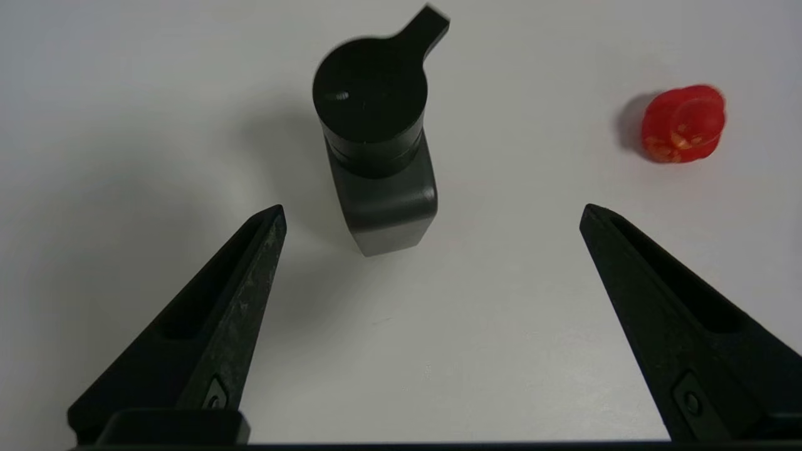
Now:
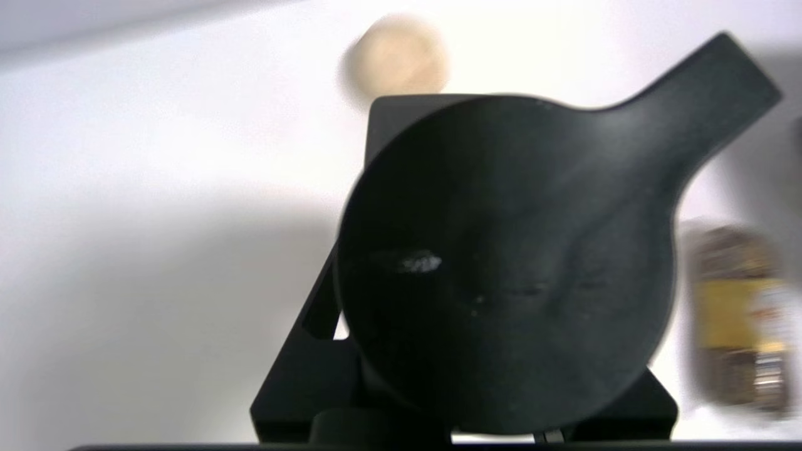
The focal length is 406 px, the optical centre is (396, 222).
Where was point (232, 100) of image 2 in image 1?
out of view
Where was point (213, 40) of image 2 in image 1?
out of view
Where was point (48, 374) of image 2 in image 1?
[184, 154]
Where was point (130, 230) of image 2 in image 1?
[274, 27]
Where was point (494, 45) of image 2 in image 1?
out of view
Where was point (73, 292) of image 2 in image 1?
[212, 79]
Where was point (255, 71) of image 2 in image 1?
out of view
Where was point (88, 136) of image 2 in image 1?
out of view
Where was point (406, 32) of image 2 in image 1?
out of view
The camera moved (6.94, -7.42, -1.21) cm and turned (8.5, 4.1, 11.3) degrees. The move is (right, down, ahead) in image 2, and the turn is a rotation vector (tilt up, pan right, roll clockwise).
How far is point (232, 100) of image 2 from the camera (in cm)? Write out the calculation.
In image 1: out of view, so can't triangulate
Depth by eye: about 32.1 cm
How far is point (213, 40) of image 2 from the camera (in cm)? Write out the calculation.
In image 1: out of view, so can't triangulate
Depth by eye: about 32.9 cm
